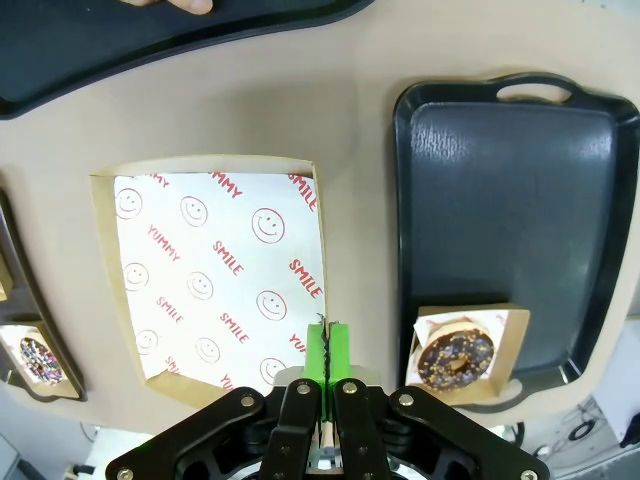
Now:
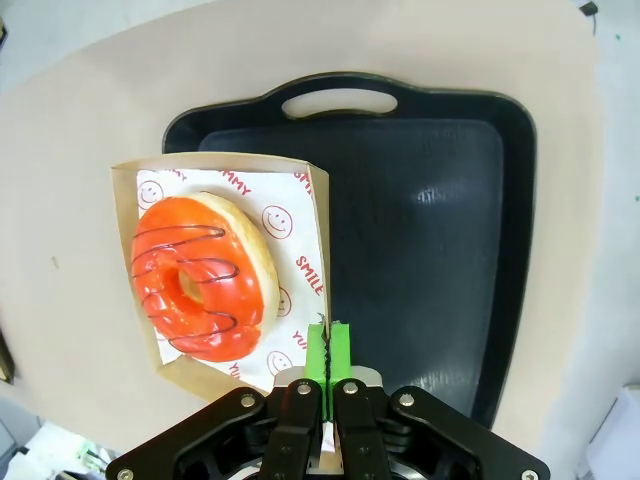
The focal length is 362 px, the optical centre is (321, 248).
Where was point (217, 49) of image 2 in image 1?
[424, 27]
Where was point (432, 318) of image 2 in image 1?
[568, 252]
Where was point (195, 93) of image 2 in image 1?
[402, 64]
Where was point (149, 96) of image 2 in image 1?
[347, 60]
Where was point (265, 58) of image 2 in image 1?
[469, 44]
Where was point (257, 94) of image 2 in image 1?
[462, 74]
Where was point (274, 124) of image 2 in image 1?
[480, 102]
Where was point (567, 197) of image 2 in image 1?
out of view
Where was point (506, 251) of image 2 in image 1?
[614, 200]
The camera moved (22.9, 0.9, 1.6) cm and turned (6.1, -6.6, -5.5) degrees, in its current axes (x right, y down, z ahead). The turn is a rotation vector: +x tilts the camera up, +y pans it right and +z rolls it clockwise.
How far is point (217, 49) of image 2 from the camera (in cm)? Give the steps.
Match in image 1: (424, 27)
Lens distortion: too large to triangulate
Depth ≈ 26.4 cm
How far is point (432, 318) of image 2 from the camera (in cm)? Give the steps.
Match in image 1: (568, 252)
Lens distortion: too large to triangulate
Depth ≈ 30.0 cm
